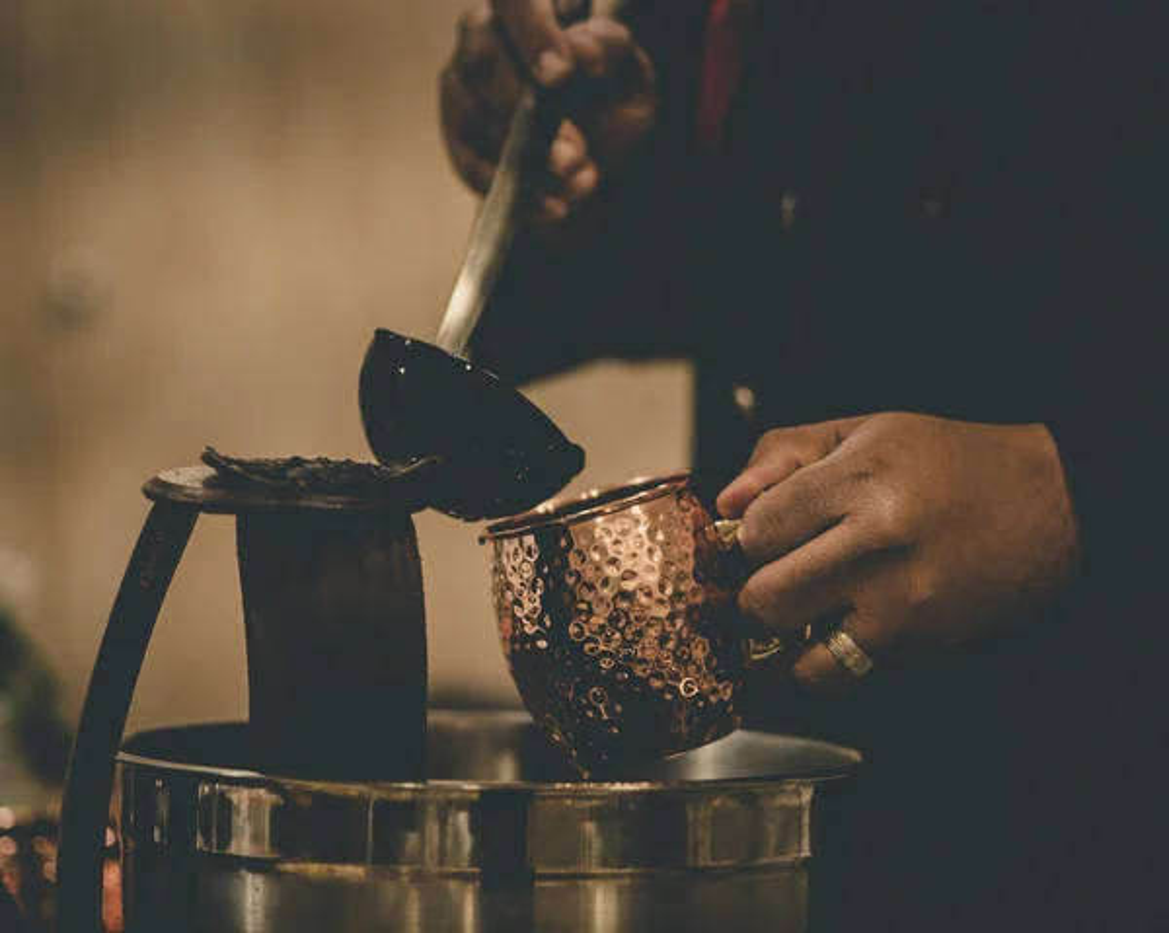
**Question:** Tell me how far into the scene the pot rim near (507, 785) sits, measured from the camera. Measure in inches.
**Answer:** Roughly 28 in.

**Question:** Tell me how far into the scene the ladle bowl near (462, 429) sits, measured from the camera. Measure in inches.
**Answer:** Roughly 32 in.

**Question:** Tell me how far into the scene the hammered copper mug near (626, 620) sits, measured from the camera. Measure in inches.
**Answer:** Roughly 31 in.

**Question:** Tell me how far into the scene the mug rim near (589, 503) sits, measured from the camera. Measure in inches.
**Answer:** Roughly 31 in.

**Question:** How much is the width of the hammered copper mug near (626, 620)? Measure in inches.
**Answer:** 3 in

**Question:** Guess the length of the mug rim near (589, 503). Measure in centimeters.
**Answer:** Somewhere around 8 cm.

